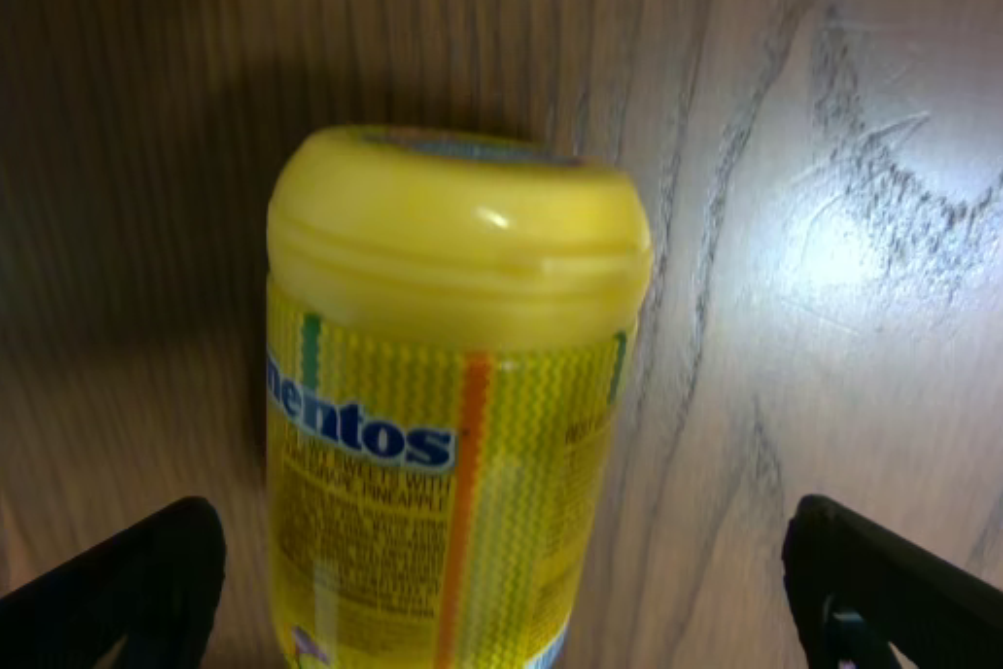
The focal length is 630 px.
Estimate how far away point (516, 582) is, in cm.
9.2
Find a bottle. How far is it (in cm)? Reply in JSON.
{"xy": [444, 397], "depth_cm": 7.8}
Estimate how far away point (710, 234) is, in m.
0.13
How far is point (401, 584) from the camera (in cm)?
8.7
